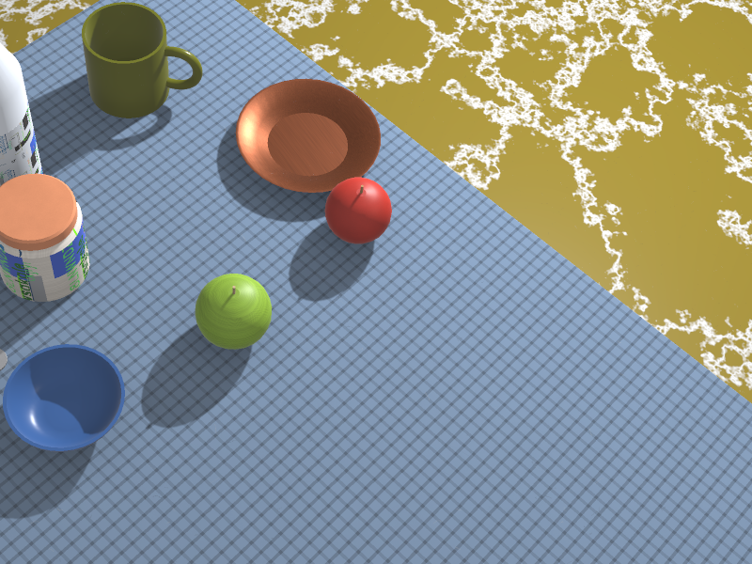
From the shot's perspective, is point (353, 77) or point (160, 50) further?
point (353, 77)

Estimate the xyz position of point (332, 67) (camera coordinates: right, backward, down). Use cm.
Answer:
(-8.1, -227.5, -39.9)

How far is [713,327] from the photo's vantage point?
2055 mm

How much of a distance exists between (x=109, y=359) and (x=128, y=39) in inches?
14.67

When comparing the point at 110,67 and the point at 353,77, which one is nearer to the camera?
the point at 110,67

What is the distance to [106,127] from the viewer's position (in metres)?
1.231

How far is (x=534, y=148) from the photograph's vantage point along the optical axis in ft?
7.287

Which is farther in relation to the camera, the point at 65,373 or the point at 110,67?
the point at 110,67

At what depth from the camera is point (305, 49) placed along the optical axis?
229.2cm

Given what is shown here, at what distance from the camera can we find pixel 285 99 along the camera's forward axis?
4.130 ft

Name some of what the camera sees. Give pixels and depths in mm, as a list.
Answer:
- jar [41, 238]: 1039 mm
- mug [129, 42]: 1259 mm

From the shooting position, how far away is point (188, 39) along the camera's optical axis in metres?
1.305

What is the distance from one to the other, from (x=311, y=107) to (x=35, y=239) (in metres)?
0.348

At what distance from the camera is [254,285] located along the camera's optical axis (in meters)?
1.083

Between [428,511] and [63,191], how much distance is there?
42.1cm

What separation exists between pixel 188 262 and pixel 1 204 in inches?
7.27

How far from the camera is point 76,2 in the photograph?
2295 mm

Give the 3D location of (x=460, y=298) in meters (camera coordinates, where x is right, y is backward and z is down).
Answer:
(0.080, -1.166, 0.016)
